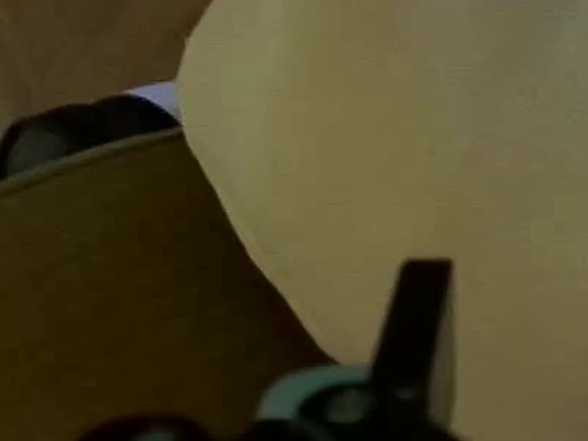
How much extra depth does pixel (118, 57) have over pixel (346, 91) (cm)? 131.8 cm
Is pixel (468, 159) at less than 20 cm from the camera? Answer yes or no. no
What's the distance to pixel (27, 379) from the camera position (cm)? 88.1 cm
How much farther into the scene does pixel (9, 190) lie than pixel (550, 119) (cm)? 41.1 cm
